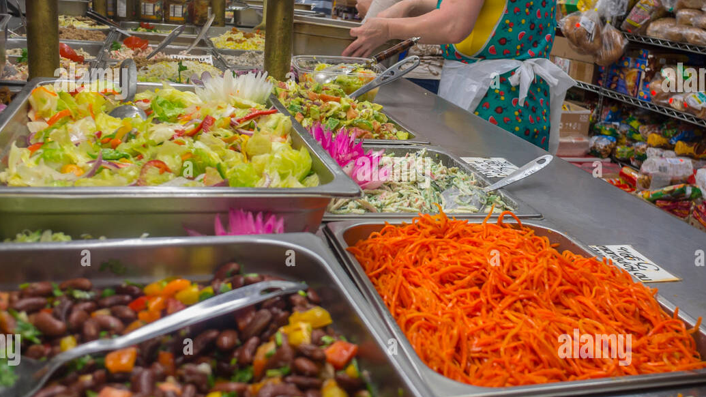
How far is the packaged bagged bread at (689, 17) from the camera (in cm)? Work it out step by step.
Opposite edges: (675, 13), (700, 15)
Real size ≈ 18.7 cm
Apparent size = sqrt((700 - 675)^2 + (15 - 13)^2) = 25 px
Focal length ≈ 630 px
Depth = focal length * real size / apparent size = 630 * 18.7 / 25 = 471.2 cm
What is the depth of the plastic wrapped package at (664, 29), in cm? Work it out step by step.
Opposite edges: (647, 27), (679, 32)
Real size ≈ 25.3 cm
Apparent size = sqrt((679 - 647)^2 + (32 - 27)^2) = 32 px
Depth = focal length * real size / apparent size = 630 * 25.3 / 32 = 498.1 cm
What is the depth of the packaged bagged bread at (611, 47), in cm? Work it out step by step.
Opposite edges: (610, 24), (600, 65)
Real size ≈ 35.6 cm
Apparent size = sqrt((610 - 600)^2 + (65 - 24)^2) = 42 px
Depth = focal length * real size / apparent size = 630 * 35.6 / 42 = 534.0 cm
